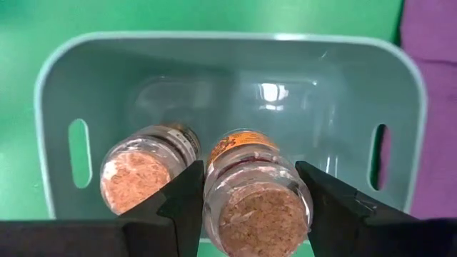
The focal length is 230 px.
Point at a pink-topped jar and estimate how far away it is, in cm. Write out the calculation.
Location: (258, 193)
Edge pixels: (203, 193), (309, 193)
Size in pixels = 309 - 203 = 106 px
Actual size ≈ 3.7 cm
Depth = focal length · actual size / size in pixels = 230 · 3.7 / 106 = 8.0 cm
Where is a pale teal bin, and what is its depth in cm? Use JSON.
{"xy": [58, 93], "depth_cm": 9.6}
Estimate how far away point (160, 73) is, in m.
0.14
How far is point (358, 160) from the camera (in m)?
0.13
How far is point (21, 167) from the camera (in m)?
0.16
